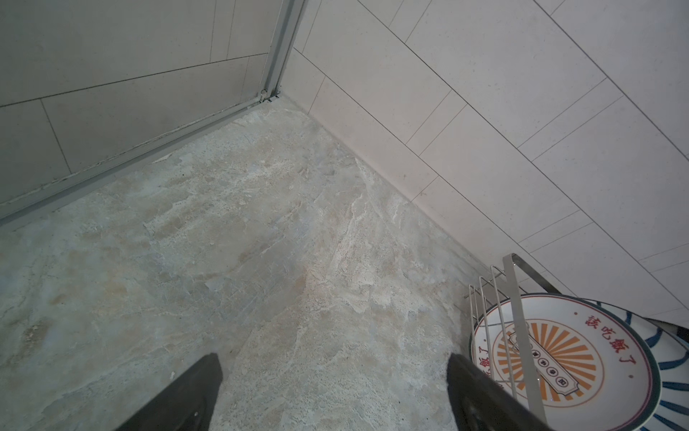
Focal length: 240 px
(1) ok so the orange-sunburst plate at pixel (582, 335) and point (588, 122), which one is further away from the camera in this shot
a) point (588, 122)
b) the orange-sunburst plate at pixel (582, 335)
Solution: a
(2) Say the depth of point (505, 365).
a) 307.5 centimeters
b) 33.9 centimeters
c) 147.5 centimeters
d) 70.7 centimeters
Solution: b
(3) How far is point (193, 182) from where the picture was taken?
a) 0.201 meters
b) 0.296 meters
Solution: b
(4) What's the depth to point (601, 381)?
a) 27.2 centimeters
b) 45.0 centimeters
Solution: a
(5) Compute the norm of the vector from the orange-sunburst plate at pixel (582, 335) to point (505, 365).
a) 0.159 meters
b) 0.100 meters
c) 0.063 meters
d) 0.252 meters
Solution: b
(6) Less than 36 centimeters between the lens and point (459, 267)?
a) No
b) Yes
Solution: a
